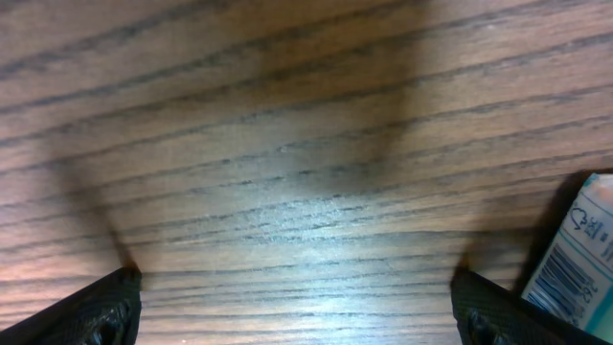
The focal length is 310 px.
[request] Looking at the image, how far left or right of the fingertips is the pale green printed packet (metres)?
[reply] Probably 0.067 metres to the right.
